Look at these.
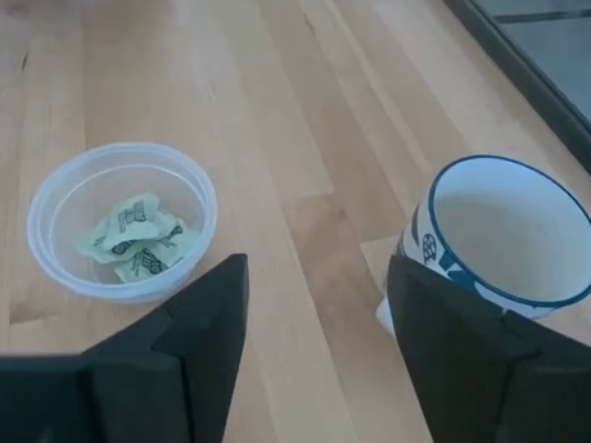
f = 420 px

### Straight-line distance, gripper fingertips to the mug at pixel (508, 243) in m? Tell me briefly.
My estimate: 0.177 meters.

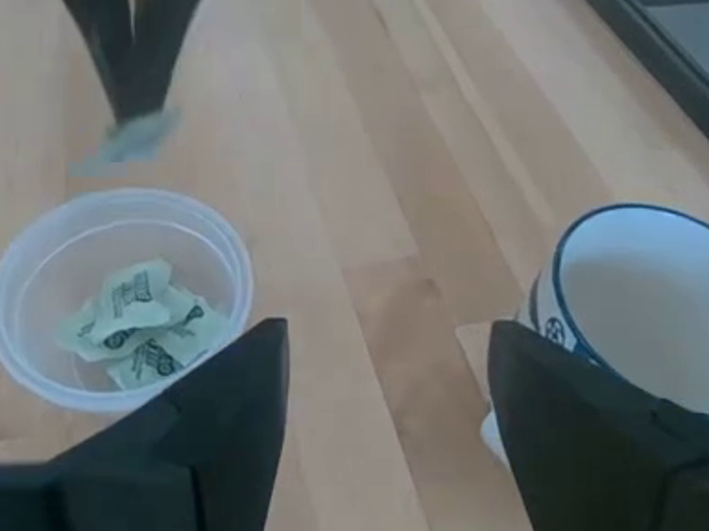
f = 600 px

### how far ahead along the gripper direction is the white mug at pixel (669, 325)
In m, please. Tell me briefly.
Around 0.119 meters forward.

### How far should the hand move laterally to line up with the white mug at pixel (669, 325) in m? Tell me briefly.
0.125 meters to the right, more or less.

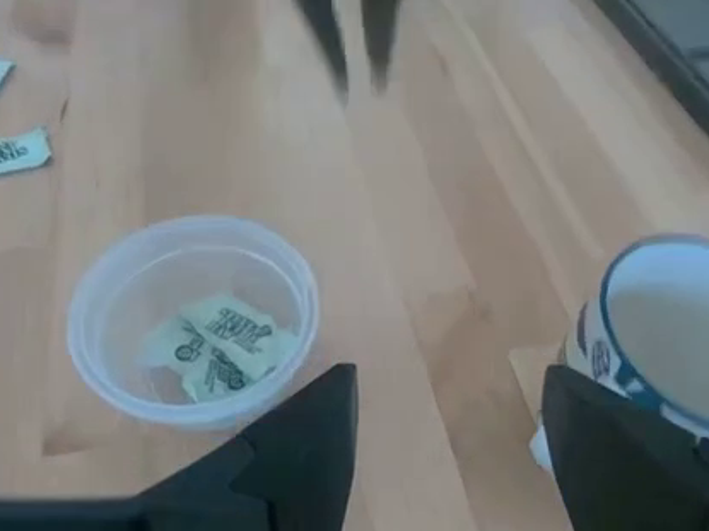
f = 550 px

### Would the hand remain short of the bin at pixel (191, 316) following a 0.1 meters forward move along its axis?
yes

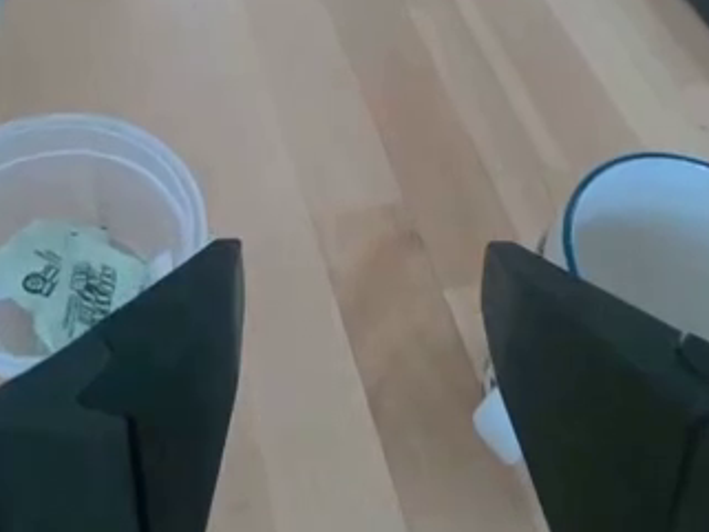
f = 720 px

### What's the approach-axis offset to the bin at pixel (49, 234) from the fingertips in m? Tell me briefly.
About 0.164 meters.

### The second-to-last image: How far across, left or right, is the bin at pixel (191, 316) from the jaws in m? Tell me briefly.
0.115 meters to the left, roughly.

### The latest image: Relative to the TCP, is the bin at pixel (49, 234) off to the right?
no

